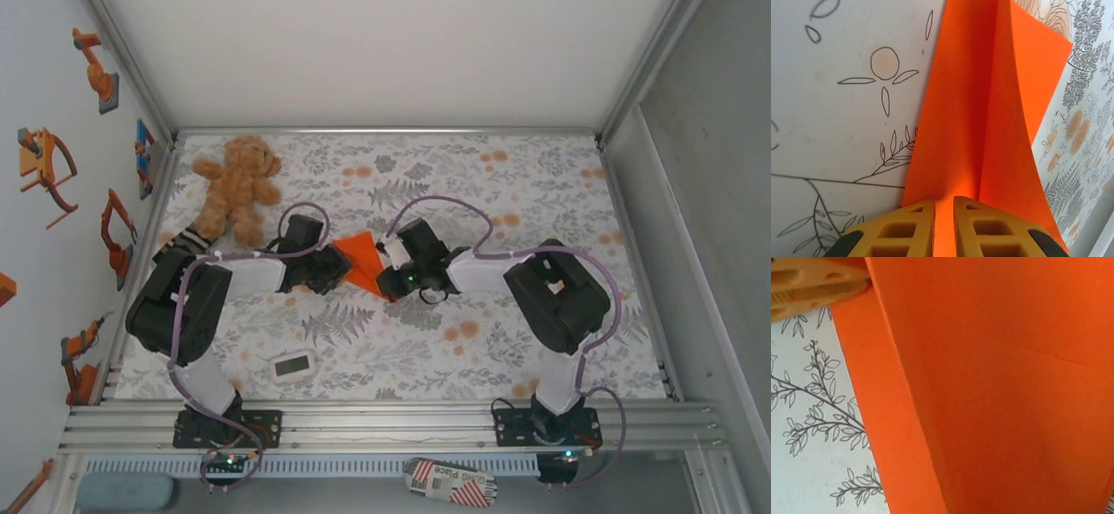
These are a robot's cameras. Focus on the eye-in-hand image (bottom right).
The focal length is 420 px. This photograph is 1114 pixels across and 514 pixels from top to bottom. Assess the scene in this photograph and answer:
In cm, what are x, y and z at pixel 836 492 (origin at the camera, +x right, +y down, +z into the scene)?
(-3.0, 3.0, 12.2)

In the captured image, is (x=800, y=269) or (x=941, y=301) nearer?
(x=800, y=269)

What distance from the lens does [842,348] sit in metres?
0.12

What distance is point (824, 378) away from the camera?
12.8 cm

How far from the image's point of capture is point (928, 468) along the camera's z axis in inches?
4.28

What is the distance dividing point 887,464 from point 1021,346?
48 mm

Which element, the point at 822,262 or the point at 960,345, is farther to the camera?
the point at 960,345

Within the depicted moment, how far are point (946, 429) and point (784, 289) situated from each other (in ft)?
0.16

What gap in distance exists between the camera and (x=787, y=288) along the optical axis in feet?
0.31

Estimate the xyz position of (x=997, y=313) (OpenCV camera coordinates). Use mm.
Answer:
(13, -18, 102)

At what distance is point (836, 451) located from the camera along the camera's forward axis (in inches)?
4.85

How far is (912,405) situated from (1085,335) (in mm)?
47

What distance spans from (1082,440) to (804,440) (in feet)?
0.27

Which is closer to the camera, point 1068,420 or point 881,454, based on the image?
point 1068,420

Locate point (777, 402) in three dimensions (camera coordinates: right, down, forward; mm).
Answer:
(-52, 5, 136)

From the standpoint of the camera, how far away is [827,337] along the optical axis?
13.0 centimetres

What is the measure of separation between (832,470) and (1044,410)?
0.06 metres

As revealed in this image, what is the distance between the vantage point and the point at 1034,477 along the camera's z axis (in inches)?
3.76

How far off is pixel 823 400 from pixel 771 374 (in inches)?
0.94

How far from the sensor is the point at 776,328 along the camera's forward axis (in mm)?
140

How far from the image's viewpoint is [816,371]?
0.13 metres
